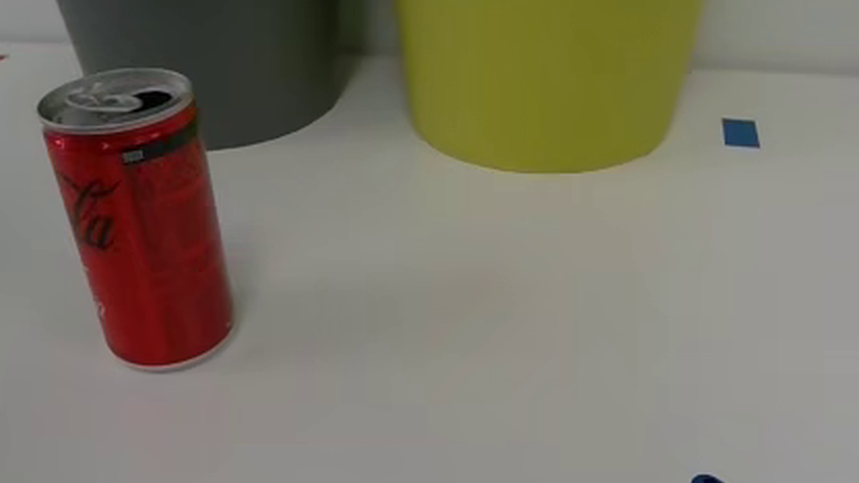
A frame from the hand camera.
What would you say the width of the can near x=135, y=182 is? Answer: 49 mm.
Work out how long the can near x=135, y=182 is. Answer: 110 mm.
